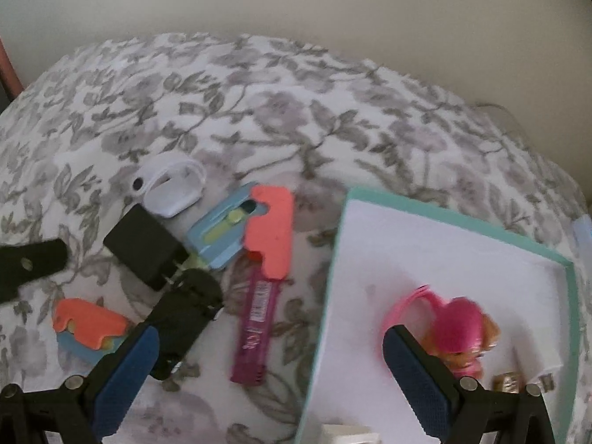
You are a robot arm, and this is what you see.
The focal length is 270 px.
If the left half of the photo were blacked out, could you still see the black plug adapter? Answer: No.
If this photo were flipped top-to-bottom, which side of the black plug adapter would the purple flat wrapper be on: right or left? Answer: Right.
